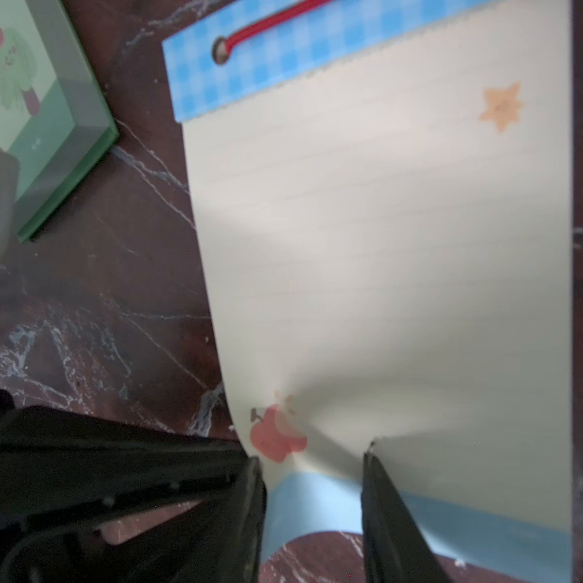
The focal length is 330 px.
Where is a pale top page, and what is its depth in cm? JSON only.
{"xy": [381, 183], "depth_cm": 8.3}
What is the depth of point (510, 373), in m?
0.084
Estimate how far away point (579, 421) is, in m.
0.084
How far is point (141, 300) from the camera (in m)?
0.143
